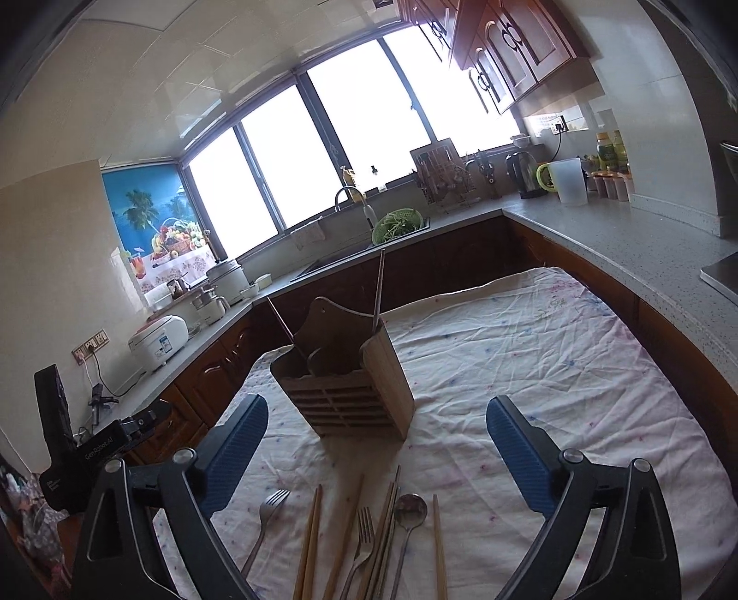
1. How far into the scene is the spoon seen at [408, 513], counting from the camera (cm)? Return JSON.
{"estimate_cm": 22.5}
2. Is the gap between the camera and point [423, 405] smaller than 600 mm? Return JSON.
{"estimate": true}
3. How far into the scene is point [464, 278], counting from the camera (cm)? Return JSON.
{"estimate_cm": 129.3}
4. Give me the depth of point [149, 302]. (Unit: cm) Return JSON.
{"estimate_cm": 139.5}
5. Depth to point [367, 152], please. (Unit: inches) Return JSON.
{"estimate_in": 69.0}
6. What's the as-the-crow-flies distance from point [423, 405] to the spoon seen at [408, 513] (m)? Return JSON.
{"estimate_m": 0.167}
